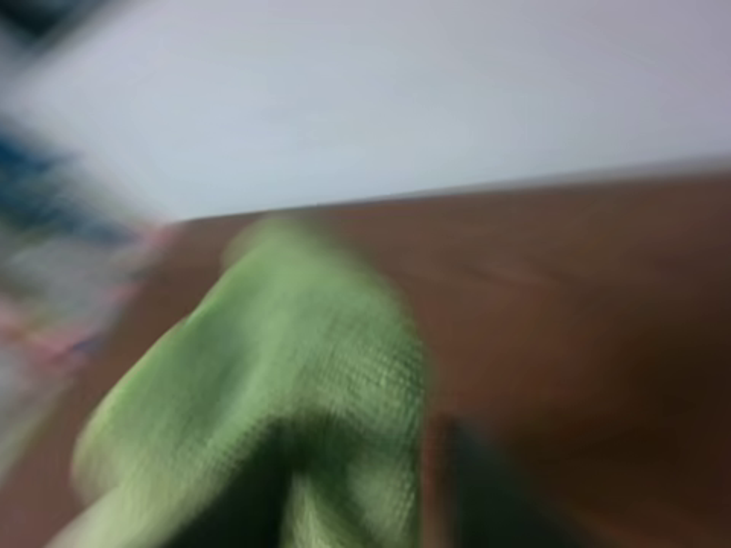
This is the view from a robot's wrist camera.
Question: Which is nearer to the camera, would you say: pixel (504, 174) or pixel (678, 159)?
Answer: It's pixel (678, 159).

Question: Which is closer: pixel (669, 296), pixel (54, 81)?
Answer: Looks like pixel (669, 296).

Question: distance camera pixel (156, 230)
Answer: Its depth is about 109.3cm.

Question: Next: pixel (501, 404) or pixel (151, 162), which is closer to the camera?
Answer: It looks like pixel (501, 404) is nearer.

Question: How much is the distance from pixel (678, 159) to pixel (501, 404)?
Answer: Best guess: 28.5cm.

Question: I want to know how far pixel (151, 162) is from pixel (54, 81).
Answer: Roughly 19.6cm.

